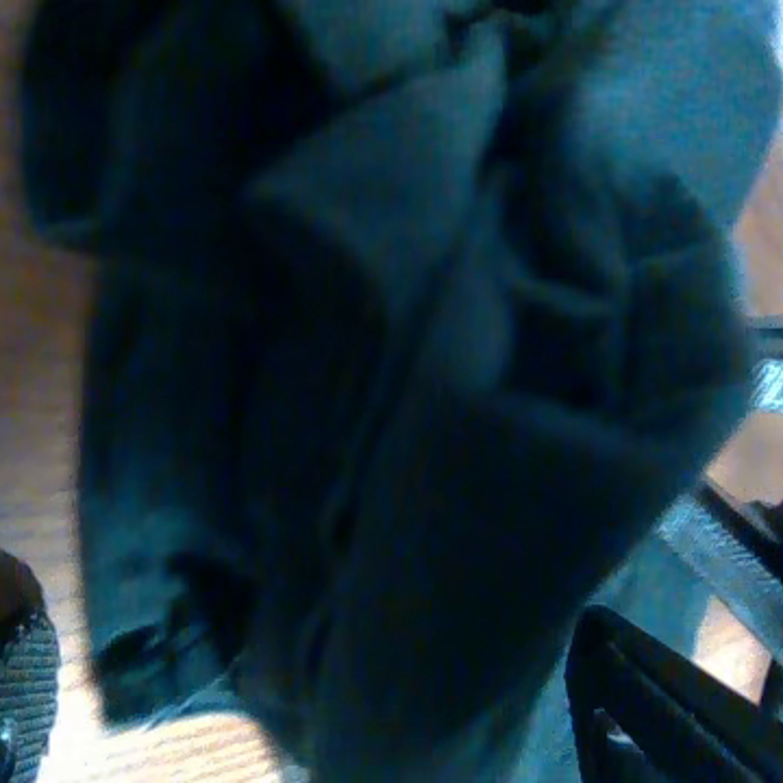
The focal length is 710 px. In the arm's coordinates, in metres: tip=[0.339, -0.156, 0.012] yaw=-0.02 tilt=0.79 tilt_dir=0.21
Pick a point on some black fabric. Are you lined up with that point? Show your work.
Black fabric: at (431, 501)
Where the gripper would land, going straight down: (292, 642)
Error right in the picture ≈ 0.012 m
Error up in the picture ≈ 0.022 m
Picture right, in the arm's axes = (cos(yaw), sin(yaw)) = (cos(-0.02), sin(-0.02)) = (1.000, -0.020)
Picture up, in the arm's axes = (-sin(yaw), cos(yaw)) = (0.020, 1.000)
Move = error right · picture right + error up · picture up = 0.012 · (1.000, -0.020) + 0.022 · (0.020, 1.000) = (0.012, 0.022) m
Target = tip + move = (0.339, -0.156) + (0.012, 0.022) = (0.351, -0.134) m
Length of the move = √(0.012² + 0.022²) = 0.025 m
Lined up (within 0.02 m)? 0.025 ≥ 0.02, so no
